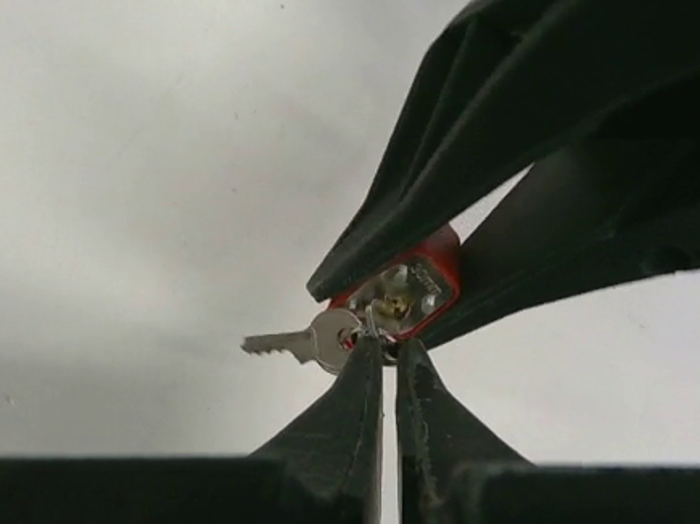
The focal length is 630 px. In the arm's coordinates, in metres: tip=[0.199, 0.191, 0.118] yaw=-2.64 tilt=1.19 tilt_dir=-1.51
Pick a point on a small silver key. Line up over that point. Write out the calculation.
Small silver key: at (295, 344)
Spot straight below the gripper: (165, 355)
Offset right in the picture ≈ -0.011 m (as if seen from straight overhead; perspective puts the point's pixel right of the landing spot)
Offset up in the picture ≈ 0.003 m
Picture right, in the arm's axes = (cos(yaw), sin(yaw)) = (cos(-2.64), sin(-2.64)) = (-0.877, -0.481)
Picture up, in the arm's axes = (-sin(yaw), cos(yaw)) = (0.481, -0.877)
Move = offset right * picture right + offset up * picture up = -0.011 * (-0.877, -0.481) + 0.003 * (0.481, -0.877) = (0.011, 0.003) m
Target = tip + move = (0.199, 0.191) + (0.011, 0.003) = (0.210, 0.194) m
Distance to move = sqrt(0.011^2 + 0.003^2) = 0.011 m
Already lined up (within 0.02 m)? 0.011 < 0.02, so yes
